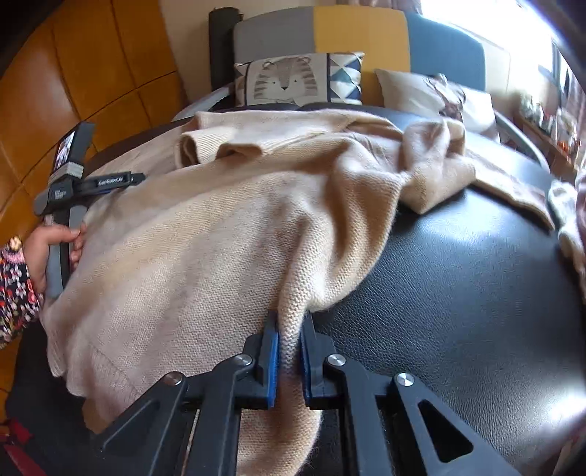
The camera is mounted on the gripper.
Looking through the camera, the point at (422, 216) is about 19 centimeters away.
Looking through the camera, the point at (156, 89) is about 83 centimeters away.
Looking through the camera, the point at (292, 393) is about 10 centimeters away.
Looking through the camera, the point at (366, 293) is about 15 centimeters away.
Looking through the camera, the point at (227, 199) is about 19 centimeters away.
Looking through the camera, the point at (365, 230) is about 15 centimeters away.
The point at (292, 393) and the point at (340, 384) sit about 4 centimeters from each other.
The z-distance from the camera to the point at (340, 384) is 7 centimeters.
